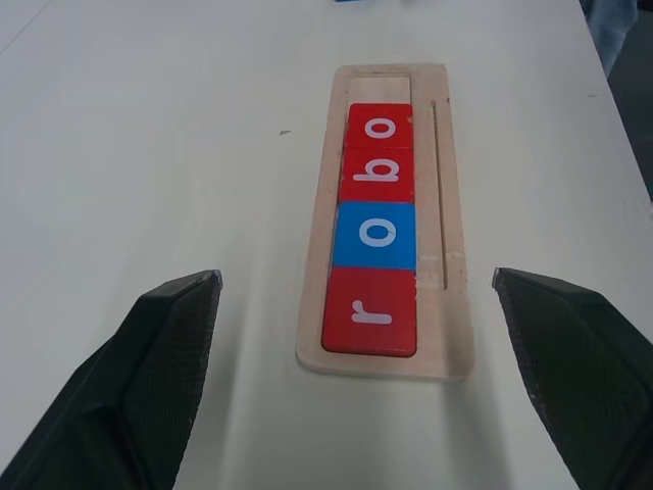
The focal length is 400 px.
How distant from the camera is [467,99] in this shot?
0.21 metres

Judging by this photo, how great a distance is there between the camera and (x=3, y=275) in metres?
0.18

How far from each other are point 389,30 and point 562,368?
0.23 m

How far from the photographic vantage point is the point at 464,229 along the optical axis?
0.546 feet

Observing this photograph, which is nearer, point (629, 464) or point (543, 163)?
point (629, 464)

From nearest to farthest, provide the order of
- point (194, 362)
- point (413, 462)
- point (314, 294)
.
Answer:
1. point (194, 362)
2. point (413, 462)
3. point (314, 294)

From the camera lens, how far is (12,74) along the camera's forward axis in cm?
26.7

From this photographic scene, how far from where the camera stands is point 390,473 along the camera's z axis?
0.12 meters

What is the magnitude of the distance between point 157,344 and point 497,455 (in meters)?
0.11

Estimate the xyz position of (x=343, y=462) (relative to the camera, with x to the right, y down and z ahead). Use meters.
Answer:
(0.005, 0.067, 0.124)

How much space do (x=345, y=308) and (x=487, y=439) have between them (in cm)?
6.0

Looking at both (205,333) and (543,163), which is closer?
(205,333)

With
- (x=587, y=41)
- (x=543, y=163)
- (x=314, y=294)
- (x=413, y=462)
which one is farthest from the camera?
(x=587, y=41)

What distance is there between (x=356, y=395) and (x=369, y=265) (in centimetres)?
4.6

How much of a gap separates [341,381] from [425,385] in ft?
0.09

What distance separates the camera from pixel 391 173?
0.568 ft

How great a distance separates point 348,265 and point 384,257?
14mm

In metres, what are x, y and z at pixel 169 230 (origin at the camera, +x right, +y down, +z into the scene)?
(-0.071, -0.007, 0.181)

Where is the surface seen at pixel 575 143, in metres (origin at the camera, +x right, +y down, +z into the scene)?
(0.116, -0.048, 0.186)

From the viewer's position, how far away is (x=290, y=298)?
0.514 feet

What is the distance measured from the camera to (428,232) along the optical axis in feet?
0.53

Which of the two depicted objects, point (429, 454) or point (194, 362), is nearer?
point (194, 362)

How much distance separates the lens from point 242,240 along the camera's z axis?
174 mm
